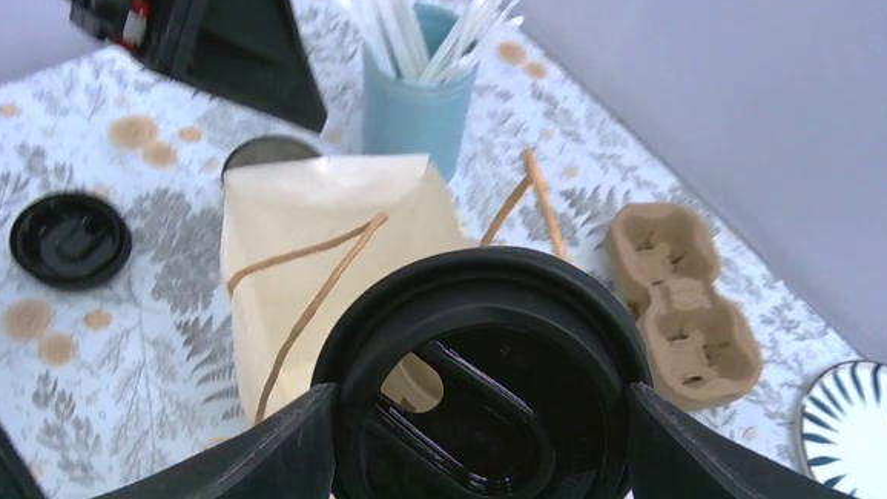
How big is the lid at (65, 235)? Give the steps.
Physical size: about 9.4 cm
Opposite edges: (33, 203), (109, 279)
Size in the image = sqrt((109 - 33)^2 + (279 - 203)^2) = 107 px
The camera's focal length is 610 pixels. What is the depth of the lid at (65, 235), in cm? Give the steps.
Depth = focal length * physical size / size in the image = 610 * 9.4 / 107 = 53.6 cm
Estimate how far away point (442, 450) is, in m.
0.146
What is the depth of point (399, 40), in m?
0.556
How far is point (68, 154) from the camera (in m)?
0.595
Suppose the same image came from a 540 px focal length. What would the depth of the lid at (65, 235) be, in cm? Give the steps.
Depth = focal length * physical size / size in the image = 540 * 9.4 / 107 = 47.4 cm
